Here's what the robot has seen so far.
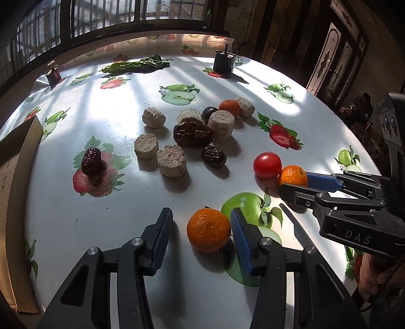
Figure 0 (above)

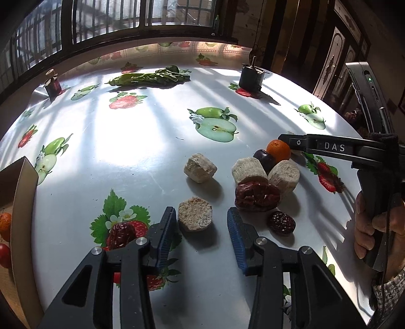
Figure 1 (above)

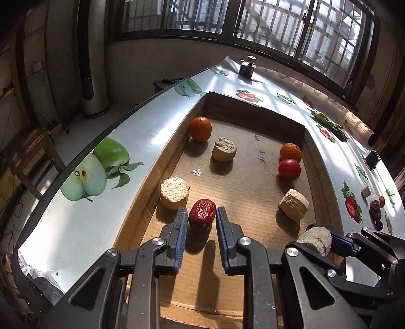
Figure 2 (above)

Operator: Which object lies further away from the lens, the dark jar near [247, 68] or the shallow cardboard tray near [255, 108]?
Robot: the dark jar
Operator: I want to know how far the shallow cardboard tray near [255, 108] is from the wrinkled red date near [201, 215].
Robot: 8.5 inches
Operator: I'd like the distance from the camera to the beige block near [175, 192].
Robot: 5.3 inches
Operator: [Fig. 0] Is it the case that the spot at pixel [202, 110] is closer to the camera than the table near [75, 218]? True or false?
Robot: false
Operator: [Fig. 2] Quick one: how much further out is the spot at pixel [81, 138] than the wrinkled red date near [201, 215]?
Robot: 42.2 inches
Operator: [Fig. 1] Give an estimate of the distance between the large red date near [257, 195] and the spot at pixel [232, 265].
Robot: 2.3 inches
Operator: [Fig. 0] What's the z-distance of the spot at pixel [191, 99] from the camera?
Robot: 9.6 inches
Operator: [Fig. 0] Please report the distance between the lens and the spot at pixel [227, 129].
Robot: 6.7 inches
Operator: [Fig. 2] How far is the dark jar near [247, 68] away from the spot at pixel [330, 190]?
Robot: 21.6 inches
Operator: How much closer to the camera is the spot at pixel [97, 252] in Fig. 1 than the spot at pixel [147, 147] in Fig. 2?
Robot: 4.8 inches
